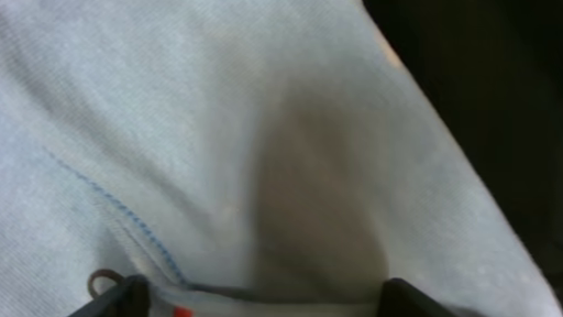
[request] What depth would a depth sensor at the camera report for the surface at (503, 259)?
[reply] That's 9.7 cm.
[request] In this picture, how far from the camera is the surface at (276, 222)?
[reply] Roughly 9.2 cm.
[request] Is the surface at (466, 117) farther from the camera than the surface at (43, 58), or is it the other way around?
[reply] That would be the surface at (466, 117).
[request] The surface at (261, 265) is how far from the camera?
[reply] 9.3 cm, roughly.
[request] the depth at the surface at (398, 294)?
[reply] That's 8.4 cm.
[request] What is the distance between the camera and the surface at (2, 203)?
[reply] Around 8.4 cm.
